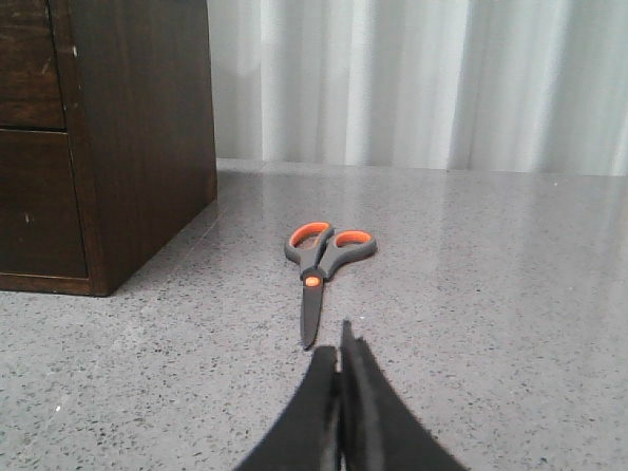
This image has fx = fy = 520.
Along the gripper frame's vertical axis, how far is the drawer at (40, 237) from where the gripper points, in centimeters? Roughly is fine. down 5cm
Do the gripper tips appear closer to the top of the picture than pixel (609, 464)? yes
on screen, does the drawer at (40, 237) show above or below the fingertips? above
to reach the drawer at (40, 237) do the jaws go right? no
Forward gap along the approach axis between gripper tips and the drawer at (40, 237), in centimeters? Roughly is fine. ~22cm
